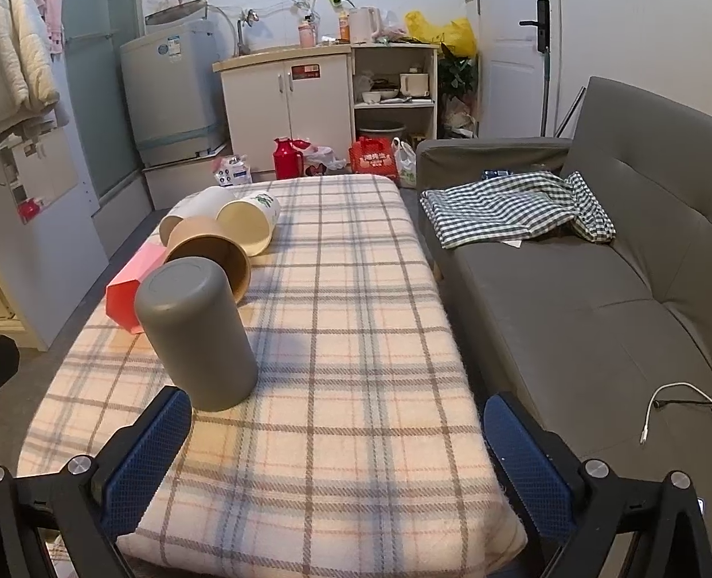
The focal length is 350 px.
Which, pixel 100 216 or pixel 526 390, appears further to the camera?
pixel 100 216

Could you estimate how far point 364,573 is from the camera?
0.495 feet

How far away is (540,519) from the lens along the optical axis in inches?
2.59

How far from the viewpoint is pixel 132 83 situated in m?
1.435

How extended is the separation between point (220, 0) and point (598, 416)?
2651 millimetres

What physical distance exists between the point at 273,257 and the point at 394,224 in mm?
166

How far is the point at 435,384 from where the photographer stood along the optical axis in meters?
0.261

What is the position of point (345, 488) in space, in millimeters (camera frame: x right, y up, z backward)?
(-5, -126, -198)

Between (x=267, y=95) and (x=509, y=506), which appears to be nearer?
(x=509, y=506)

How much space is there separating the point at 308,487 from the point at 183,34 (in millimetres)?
2027

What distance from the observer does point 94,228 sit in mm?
1320

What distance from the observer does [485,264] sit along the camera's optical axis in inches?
29.20

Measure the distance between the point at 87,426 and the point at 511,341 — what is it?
2.003 feet

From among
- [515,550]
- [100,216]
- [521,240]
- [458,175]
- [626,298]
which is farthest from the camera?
[100,216]

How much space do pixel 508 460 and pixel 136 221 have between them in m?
2.160

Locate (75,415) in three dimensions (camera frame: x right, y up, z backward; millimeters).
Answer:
(-250, -115, -227)

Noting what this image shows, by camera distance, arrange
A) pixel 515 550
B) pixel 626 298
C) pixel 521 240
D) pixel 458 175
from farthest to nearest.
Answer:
pixel 458 175 → pixel 521 240 → pixel 626 298 → pixel 515 550

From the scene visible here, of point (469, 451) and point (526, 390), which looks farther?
point (526, 390)

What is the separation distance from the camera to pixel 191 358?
21.3cm

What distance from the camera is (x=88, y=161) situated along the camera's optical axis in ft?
4.239

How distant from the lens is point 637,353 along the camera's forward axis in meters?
0.502

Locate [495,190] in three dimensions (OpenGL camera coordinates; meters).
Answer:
(0.404, 0.284, -0.938)

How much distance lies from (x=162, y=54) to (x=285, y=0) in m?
0.863
